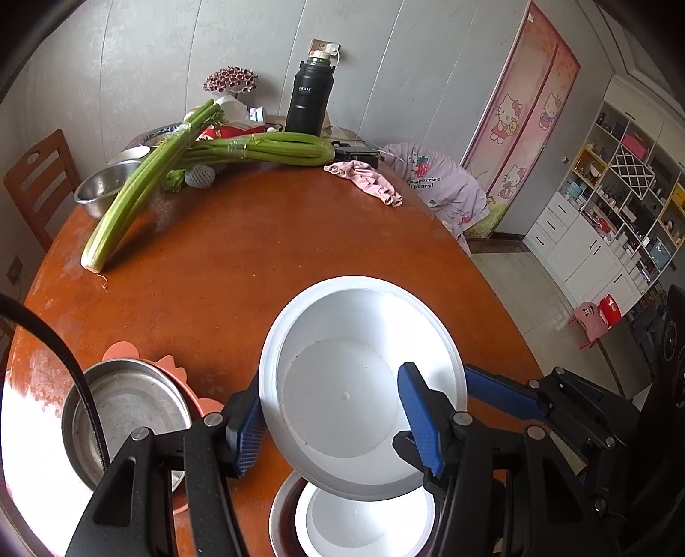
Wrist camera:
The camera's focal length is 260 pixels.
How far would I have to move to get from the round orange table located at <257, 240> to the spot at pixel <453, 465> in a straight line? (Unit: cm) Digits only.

37.8

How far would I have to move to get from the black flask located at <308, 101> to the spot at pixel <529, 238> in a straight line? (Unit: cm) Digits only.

299.8

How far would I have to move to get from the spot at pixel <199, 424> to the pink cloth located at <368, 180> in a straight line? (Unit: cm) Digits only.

58.0

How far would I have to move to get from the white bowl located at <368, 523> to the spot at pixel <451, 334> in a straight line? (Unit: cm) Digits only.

26.8

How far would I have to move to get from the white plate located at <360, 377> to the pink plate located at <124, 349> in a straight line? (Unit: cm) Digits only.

22.7

